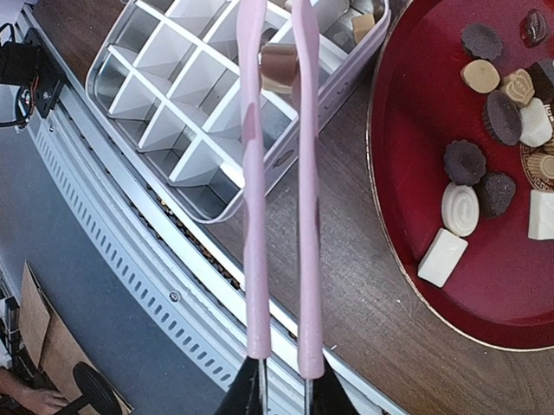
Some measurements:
Query: Can you tell how far pixel (x=374, y=312) is from the camera (centimetres)?
Result: Around 21.2 cm.
Query: Pixel (x=499, y=241) to pixel (x=74, y=79), how far (centimetres)?
Result: The distance is about 46.9 cm.
Query: Measure how far pixel (x=112, y=189) and pixel (x=436, y=342) are from each other. I need it in centimetres.
Result: About 33.9 cm apart.
Query: Checking: how far is pixel (x=499, y=241) from my camera right now (centimetres)?
Result: 17.3 cm from the camera.
